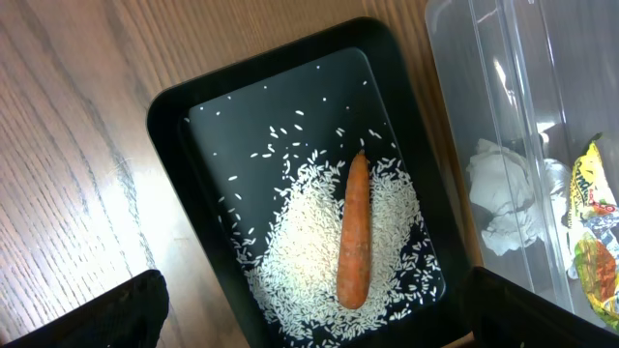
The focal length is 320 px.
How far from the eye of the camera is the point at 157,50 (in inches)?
9.57

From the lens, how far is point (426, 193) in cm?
27.4

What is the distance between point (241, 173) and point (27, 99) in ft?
0.555

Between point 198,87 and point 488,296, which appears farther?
point 198,87

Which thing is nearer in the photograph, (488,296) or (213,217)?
(488,296)

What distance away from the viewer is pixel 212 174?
25.8 centimetres

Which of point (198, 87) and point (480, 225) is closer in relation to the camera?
point (198, 87)

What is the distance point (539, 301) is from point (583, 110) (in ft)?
1.084

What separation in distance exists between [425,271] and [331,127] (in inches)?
6.36

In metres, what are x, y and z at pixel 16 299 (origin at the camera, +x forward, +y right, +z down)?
(0.251, -0.237, 0.100)

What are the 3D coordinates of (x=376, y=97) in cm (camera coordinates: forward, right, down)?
(26.9, 5.5, -6.6)

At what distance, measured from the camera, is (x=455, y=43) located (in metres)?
0.275

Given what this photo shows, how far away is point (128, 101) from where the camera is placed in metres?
0.245

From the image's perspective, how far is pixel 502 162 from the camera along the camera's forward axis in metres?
0.260

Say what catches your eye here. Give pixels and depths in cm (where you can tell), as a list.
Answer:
- green-yellow wrapper [590,222]: 26.4 cm
- black tray bin [175,116]: 24.3 cm
- clear tub [455,58]
- orange carrot [355,232]: 25.6 cm

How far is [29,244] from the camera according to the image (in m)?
0.247

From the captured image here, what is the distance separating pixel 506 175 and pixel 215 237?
0.810 feet

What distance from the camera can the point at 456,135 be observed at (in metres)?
0.284
